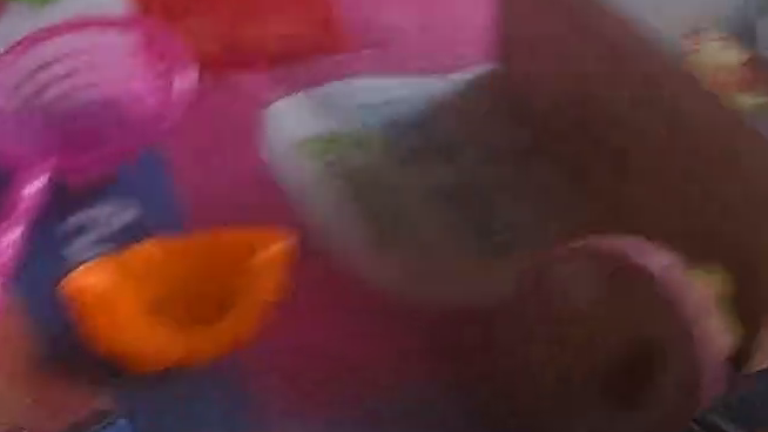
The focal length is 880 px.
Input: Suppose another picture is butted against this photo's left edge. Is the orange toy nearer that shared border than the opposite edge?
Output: Yes
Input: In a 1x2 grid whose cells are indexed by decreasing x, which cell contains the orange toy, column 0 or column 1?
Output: Column 1
